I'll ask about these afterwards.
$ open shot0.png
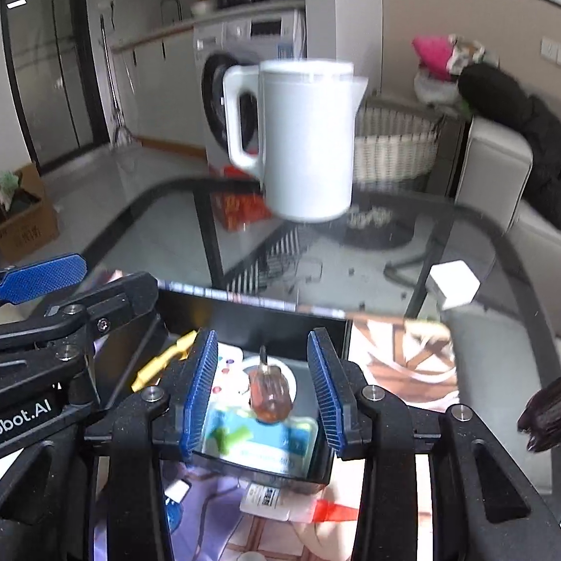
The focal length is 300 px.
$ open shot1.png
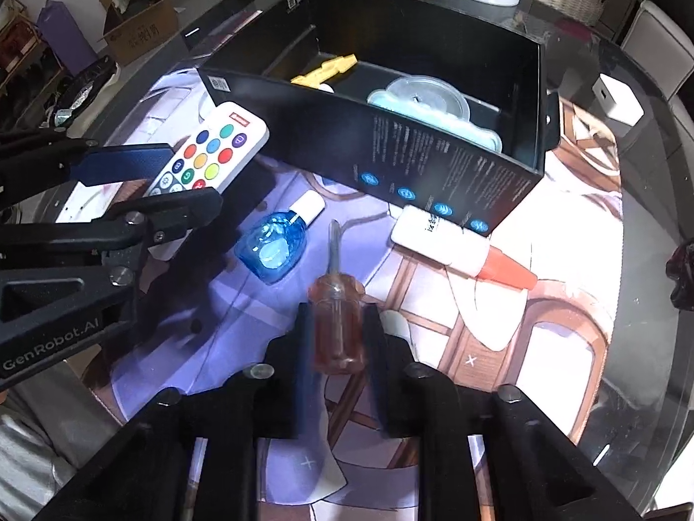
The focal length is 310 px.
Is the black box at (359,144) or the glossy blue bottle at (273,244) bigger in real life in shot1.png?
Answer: the black box
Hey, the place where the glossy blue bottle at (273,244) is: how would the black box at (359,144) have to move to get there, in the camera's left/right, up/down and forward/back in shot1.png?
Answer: left 1.7 in, down 1.8 in, forward 0.6 in
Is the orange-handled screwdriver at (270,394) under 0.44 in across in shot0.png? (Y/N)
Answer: N
